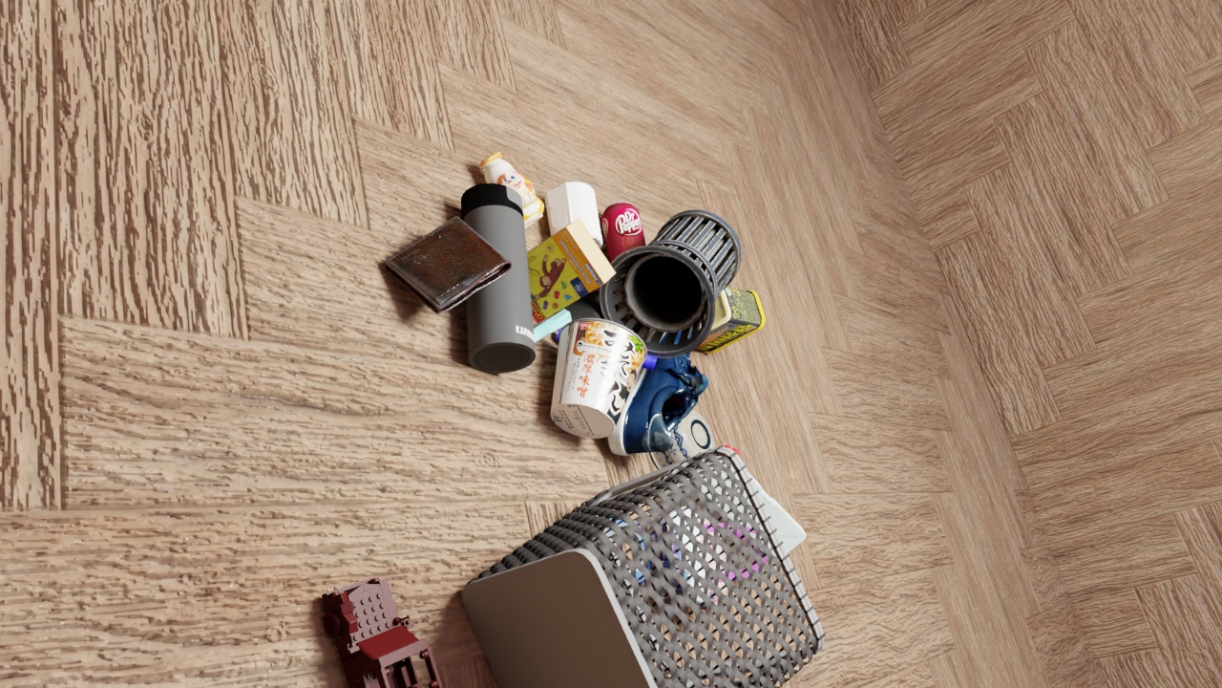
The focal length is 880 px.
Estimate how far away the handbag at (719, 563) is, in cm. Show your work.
Opposite edges: (667, 582), (751, 524)
Real span: about 13.9 cm
Span in pixels = sqrt((751 - 667)^2 + (582 - 524)^2) = 102 px
Distance = focal length * real span / span in pixels = 880 * 13.9 / 102 = 119.9 cm
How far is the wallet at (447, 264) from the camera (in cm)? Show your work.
Opposite edges: (384, 261), (510, 267)
Real span: about 15.0 cm
Span in pixels = sqrt((510 - 384)^2 + (267 - 261)^2) = 126 px
Distance = focal length * real span / span in pixels = 880 * 15.0 / 126 = 104.8 cm
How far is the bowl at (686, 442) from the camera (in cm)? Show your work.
Opposite edges: (654, 464), (708, 424)
Real span: about 10.0 cm
Span in pixels = sqrt((708 - 654)^2 + (464 - 424)^2) = 67 px
Distance = focal length * real span / span in pixels = 880 * 10.0 / 67 = 131.3 cm
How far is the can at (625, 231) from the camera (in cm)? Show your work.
Opposite edges: (613, 203), (613, 261)
Real span: about 9.3 cm
Span in pixels = 261 - 203 = 58 px
Distance = focal length * real span / span in pixels = 880 * 9.3 / 58 = 141.1 cm
